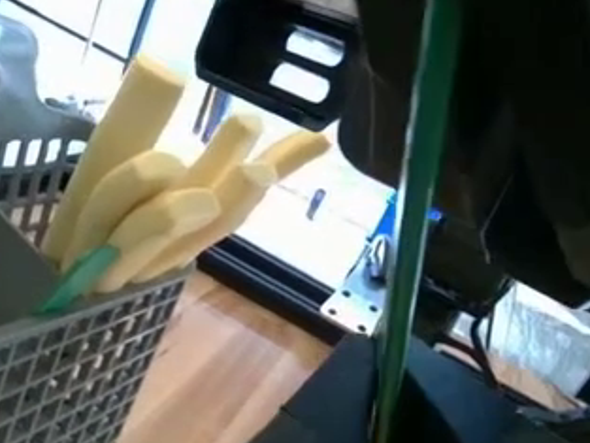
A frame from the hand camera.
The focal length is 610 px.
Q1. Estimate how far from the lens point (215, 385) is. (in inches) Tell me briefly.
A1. The distance between the lens and point (215, 385) is 16.7 inches.

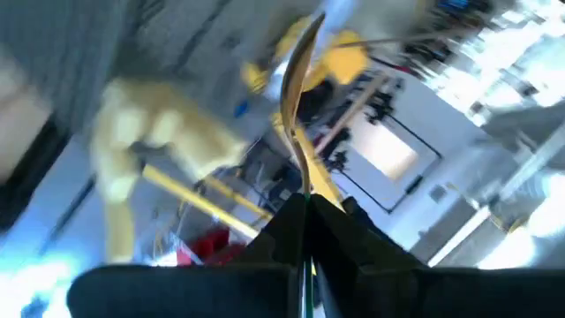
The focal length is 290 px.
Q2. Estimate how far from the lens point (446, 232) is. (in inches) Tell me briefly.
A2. The distance between the lens and point (446, 232) is 125.8 inches.

